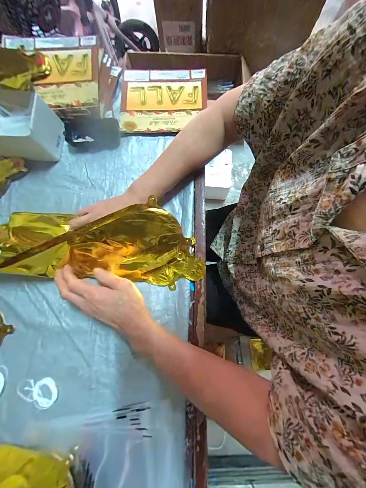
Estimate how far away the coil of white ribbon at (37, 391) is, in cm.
31.5
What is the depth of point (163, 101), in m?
0.41
